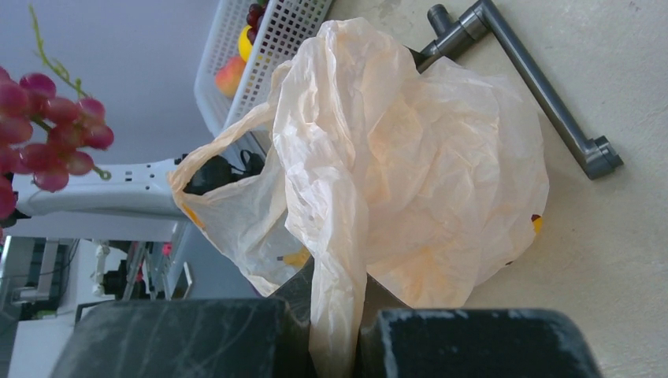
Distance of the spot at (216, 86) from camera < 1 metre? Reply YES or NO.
YES
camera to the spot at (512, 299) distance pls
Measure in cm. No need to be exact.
It's roughly 28 centimetres from the lens.
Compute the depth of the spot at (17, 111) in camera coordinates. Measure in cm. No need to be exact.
Roughly 20 centimetres from the viewpoint.
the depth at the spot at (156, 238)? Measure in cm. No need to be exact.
It's about 110 centimetres away.
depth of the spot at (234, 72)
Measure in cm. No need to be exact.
64 centimetres or so.
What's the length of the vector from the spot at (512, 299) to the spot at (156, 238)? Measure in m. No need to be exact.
roughly 1.10 metres
